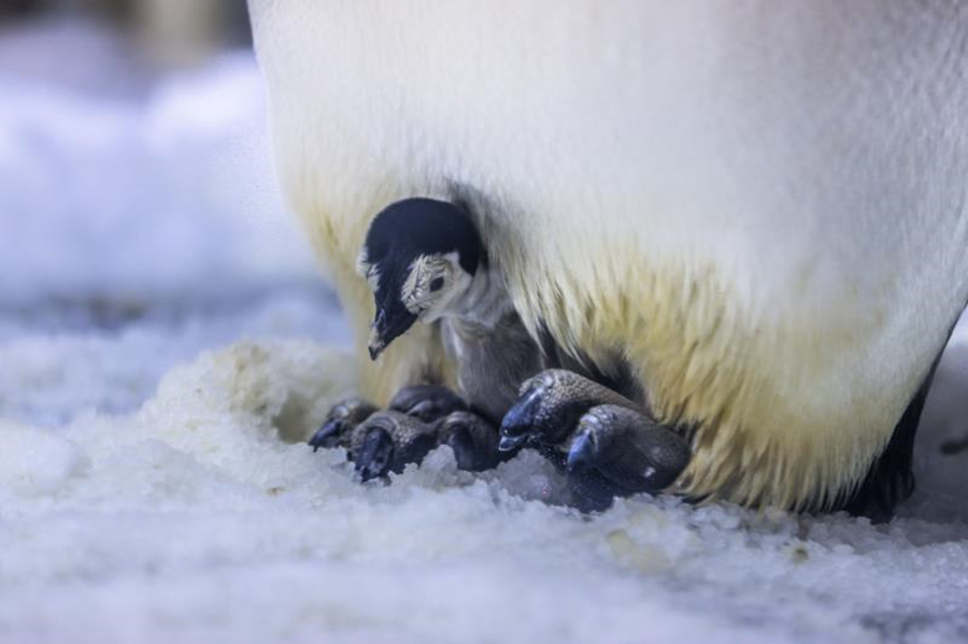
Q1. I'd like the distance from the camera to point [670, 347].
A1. 89.2 centimeters

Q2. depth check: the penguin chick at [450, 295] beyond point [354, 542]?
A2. Yes

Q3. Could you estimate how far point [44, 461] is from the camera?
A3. 86.5 centimeters

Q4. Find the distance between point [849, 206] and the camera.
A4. 83.8 centimeters

